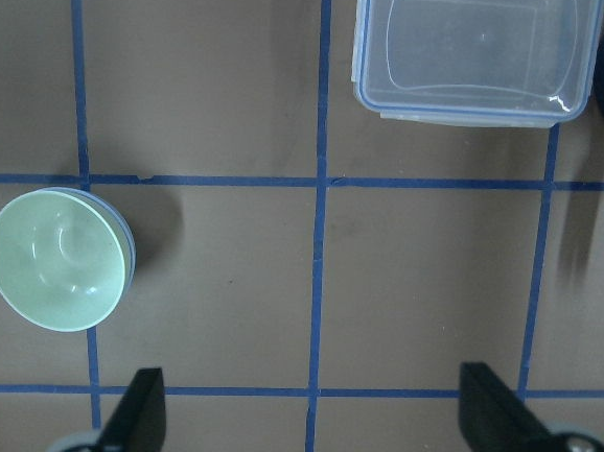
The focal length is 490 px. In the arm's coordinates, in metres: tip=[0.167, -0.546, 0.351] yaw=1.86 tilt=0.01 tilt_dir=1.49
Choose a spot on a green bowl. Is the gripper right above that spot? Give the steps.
Green bowl: at (60, 245)
Where the gripper would land: (282, 221)
Offset right in the picture ≈ -0.231 m
Offset up in the picture ≈ -0.018 m
Picture right, in the arm's axes = (cos(yaw), sin(yaw)) = (cos(1.86), sin(1.86)) = (-0.285, 0.958)
Picture up, in the arm's axes = (-sin(yaw), cos(yaw)) = (-0.958, -0.285)
Move = offset right × picture right + offset up × picture up = -0.231 × (-0.285, 0.958) + (-0.018) × (-0.958, -0.285) = (0.083, -0.216) m
Goal = tip + move = (0.167, -0.546) + (0.083, -0.216) = (0.250, -0.762) m
Length of the move = √(0.083² + (-0.216)²) = 0.231 m
Lined up (within 0.02 m)? 0.231 ≥ 0.02, so no
